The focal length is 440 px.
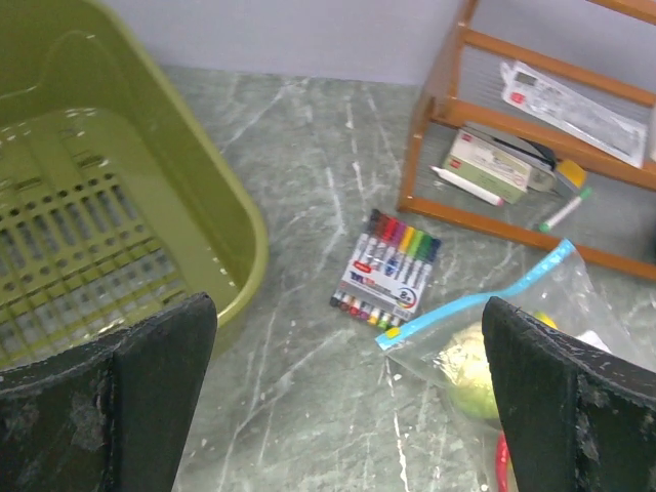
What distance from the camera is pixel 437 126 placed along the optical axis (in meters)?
0.643

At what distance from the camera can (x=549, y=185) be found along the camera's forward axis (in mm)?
603

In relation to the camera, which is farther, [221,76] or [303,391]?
[221,76]

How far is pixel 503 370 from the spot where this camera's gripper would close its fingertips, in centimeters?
5.4

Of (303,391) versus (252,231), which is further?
(303,391)

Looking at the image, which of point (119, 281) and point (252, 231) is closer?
point (252, 231)

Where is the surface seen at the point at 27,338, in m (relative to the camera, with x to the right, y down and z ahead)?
(-0.277, 0.086, 0.430)

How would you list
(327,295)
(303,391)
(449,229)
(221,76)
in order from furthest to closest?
(221,76)
(449,229)
(327,295)
(303,391)

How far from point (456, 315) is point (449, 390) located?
0.083 metres

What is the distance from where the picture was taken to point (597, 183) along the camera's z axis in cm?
65.6

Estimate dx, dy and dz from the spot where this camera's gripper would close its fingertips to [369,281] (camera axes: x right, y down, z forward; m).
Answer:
(0.042, 0.023, 0.362)

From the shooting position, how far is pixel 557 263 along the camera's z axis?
0.490 metres

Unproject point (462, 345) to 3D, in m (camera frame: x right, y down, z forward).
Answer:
(0.135, 0.099, 0.429)

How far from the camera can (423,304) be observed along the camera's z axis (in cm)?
52.3

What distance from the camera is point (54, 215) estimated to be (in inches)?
19.18

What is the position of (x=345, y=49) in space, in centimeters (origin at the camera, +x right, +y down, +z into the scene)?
(2.7, -27.9, 63.0)

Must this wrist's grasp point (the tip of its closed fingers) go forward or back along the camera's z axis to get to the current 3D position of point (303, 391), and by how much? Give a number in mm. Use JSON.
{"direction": "forward", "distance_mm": 309}

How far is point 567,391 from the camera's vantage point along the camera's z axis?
0.081 metres

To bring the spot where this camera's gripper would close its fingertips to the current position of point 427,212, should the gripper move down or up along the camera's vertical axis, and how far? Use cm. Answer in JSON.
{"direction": "up", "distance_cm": 6.1}

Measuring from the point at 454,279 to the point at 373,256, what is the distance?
10.9 centimetres

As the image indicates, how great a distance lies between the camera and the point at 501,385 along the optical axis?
0.400 feet

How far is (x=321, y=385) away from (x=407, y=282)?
0.510ft

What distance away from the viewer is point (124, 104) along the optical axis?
52.6 cm

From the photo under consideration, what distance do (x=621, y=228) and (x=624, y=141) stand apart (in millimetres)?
202

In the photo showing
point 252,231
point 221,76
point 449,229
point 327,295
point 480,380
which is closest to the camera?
point 252,231

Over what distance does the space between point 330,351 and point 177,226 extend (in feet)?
0.710

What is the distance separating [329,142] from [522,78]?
0.845ft
